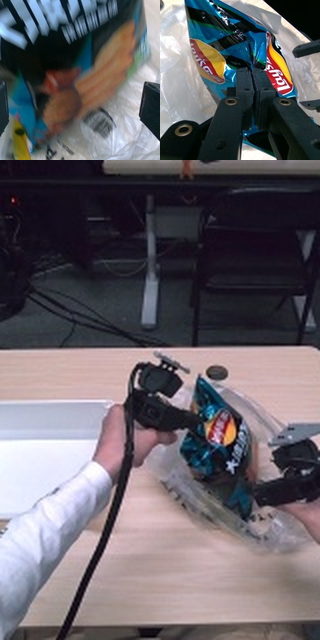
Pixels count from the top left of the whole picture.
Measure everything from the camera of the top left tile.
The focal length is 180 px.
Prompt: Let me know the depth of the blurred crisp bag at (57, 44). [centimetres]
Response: It's roughly 12.3 centimetres from the lens.

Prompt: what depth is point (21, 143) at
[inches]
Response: Around 6.6 inches.

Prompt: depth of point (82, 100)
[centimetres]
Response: About 16.5 centimetres.

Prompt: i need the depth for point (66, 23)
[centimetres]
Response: Estimated at 12.0 centimetres.

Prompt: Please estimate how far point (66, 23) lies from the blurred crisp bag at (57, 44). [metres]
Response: Close to 0.015 metres.

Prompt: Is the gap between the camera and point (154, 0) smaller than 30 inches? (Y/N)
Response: Y.

